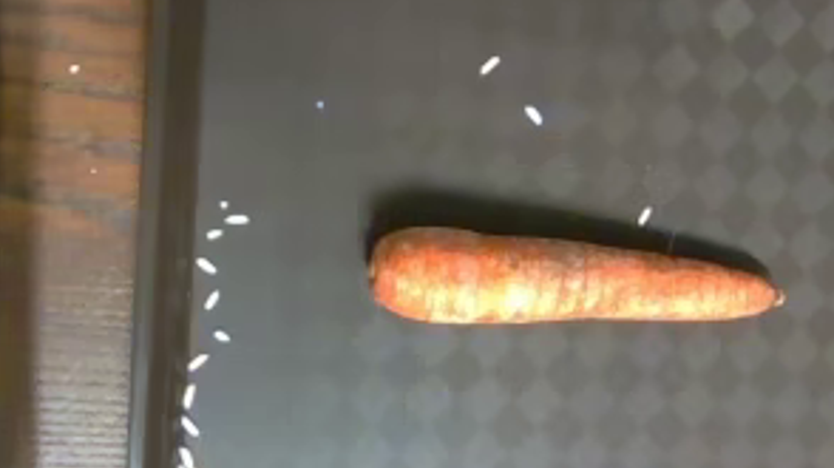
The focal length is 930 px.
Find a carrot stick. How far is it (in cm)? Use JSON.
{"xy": [455, 276], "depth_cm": 26.2}
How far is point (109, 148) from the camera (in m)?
0.263
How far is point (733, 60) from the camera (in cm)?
29.0
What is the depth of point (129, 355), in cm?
26.9
